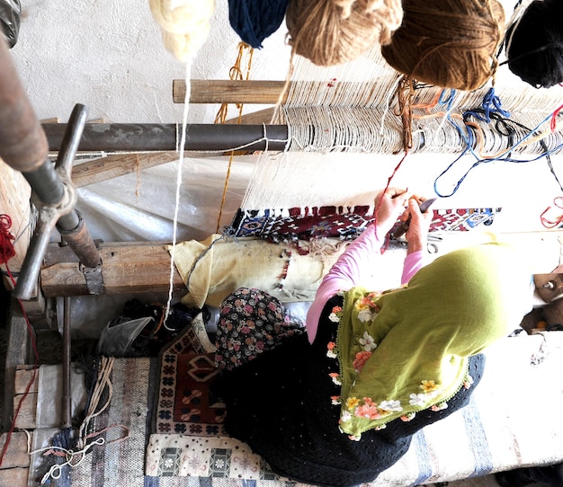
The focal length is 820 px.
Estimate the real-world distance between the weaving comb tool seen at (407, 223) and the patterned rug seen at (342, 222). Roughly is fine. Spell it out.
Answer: nineteen centimetres
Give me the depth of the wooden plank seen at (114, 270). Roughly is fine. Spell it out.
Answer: two hundred twelve centimetres
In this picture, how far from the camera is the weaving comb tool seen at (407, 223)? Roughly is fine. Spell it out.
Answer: two hundred thirteen centimetres
